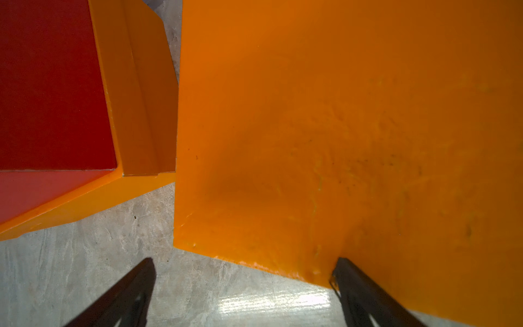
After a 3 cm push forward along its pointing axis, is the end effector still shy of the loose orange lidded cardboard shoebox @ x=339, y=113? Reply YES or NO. YES
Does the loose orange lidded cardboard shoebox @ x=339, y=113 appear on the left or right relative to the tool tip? Right
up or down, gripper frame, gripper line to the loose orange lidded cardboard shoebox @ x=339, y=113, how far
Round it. Up 7 cm
